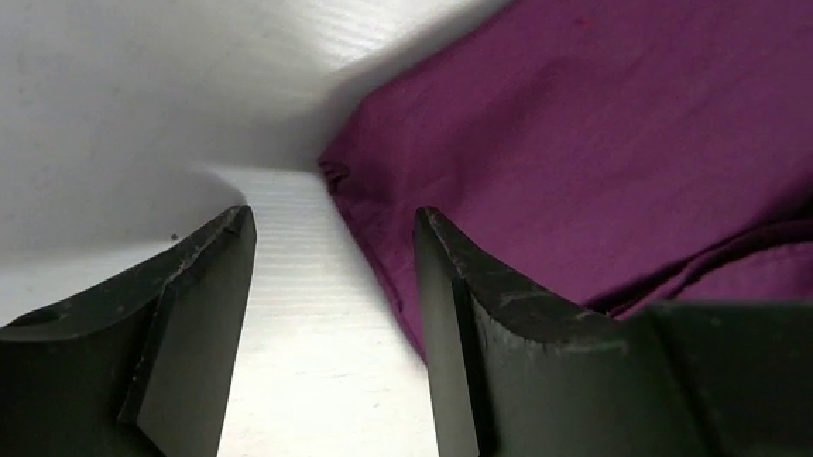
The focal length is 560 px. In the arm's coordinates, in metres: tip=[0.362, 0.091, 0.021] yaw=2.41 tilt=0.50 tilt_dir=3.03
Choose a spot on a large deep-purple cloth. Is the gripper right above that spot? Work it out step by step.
Large deep-purple cloth: pixel (617, 130)
Spot straight below the gripper: (318, 198)
Gap right in the picture: about 0.109 m
Gap up in the picture: about -0.003 m
Picture right, in the arm's axes = (cos(yaw), sin(yaw)) = (cos(2.41), sin(2.41)) = (-0.744, 0.668)
Picture up, in the arm's axes = (-sin(yaw), cos(yaw)) = (-0.668, -0.744)
Move = gap right * picture right + gap up * picture up = 0.109 * (-0.744, 0.668) + (-0.003) * (-0.668, -0.744) = (-0.079, 0.075) m
Target = tip + move = (0.362, 0.091) + (-0.079, 0.075) = (0.283, 0.166) m
Length of the move = sqrt((-0.079)^2 + 0.075^2) = 0.109 m
Lined up (within 0.02 m)? 0.109 >= 0.02, so no
